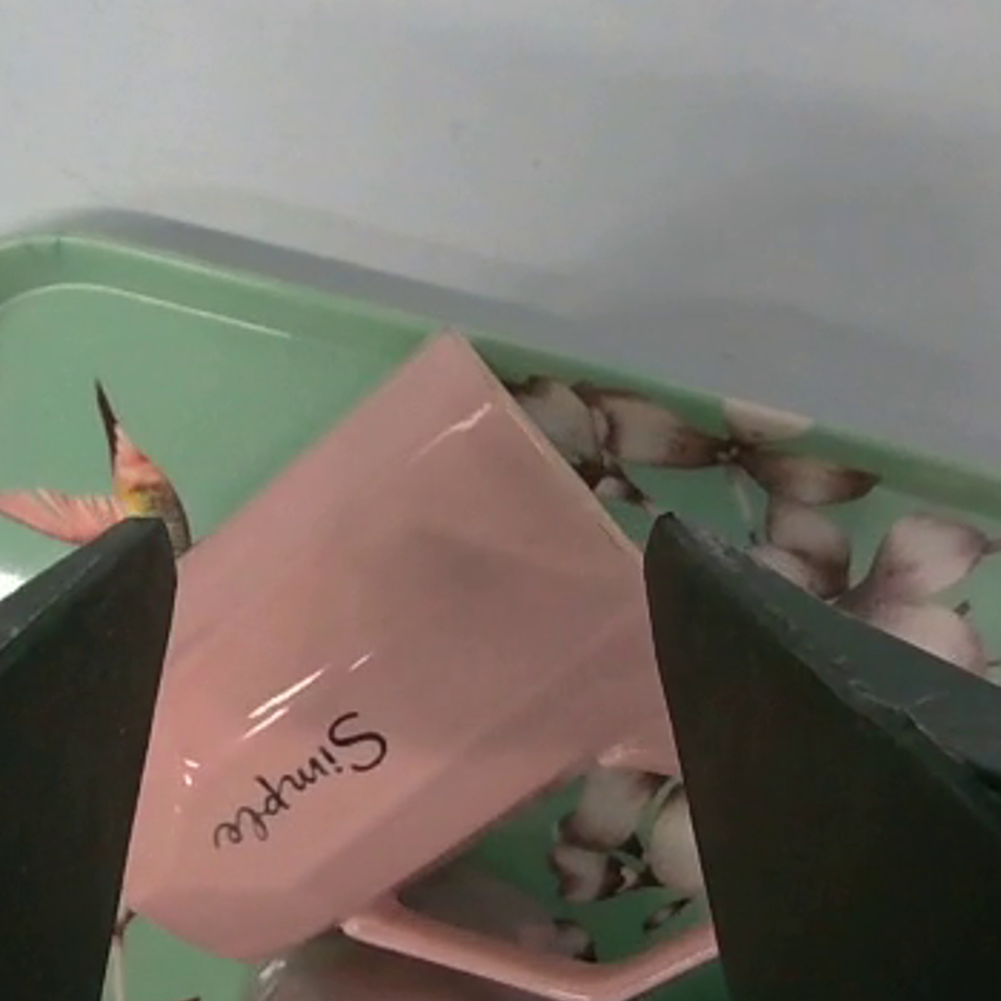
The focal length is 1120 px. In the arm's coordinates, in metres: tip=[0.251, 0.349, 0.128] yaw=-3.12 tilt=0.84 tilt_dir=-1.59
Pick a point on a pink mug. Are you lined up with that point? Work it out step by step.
Pink mug: at (413, 639)
Where the gripper would land if lowered straight down: (401, 513)
Gap right in the picture ≈ 0.002 m
Gap up in the picture ≈ -0.020 m
Picture right, in the arm's axes = (cos(yaw), sin(yaw)) = (cos(-3.12), sin(-3.12)) = (-1.000, -0.022)
Picture up, in the arm's axes = (-sin(yaw), cos(yaw)) = (0.022, -1.000)
Move = gap right × picture right + gap up × picture up = 0.002 × (-1.000, -0.022) + (-0.020) × (0.022, -1.000) = (-0.002, 0.020) m
New position = tip + move = (0.251, 0.349) + (-0.002, 0.020) = (0.249, 0.369) m
Length of the move = √((-0.002)² + 0.020²) = 0.02010 m
Lined up (within 0.02 m)? 0.02010 ≥ 0.02, so no
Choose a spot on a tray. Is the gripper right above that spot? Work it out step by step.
Tray: at (221, 367)
Where the gripper would land if lowered straight down: (401, 513)
Gap right in the picture ≈ -0.039 m
Gap up in the picture ≈ 0.023 m
Picture right, in the arm's axes = (cos(yaw), sin(yaw)) = (cos(-3.12), sin(-3.12)) = (-1.000, -0.022)
Picture up, in the arm's axes = (-sin(yaw), cos(yaw)) = (0.022, -1.000)
Move = gap right × picture right + gap up × picture up = -0.039 × (-1.000, -0.022) + 0.023 × (0.022, -1.000) = (0.040, -0.022) m
New position = tip + move = (0.251, 0.349) + (0.040, -0.022) = (0.291, 0.327) m
Length of the move = √(0.040² + (-0.022)²) = 0.046 m
Lined up (within 0.02 m)? 0.046 ≥ 0.02, so no
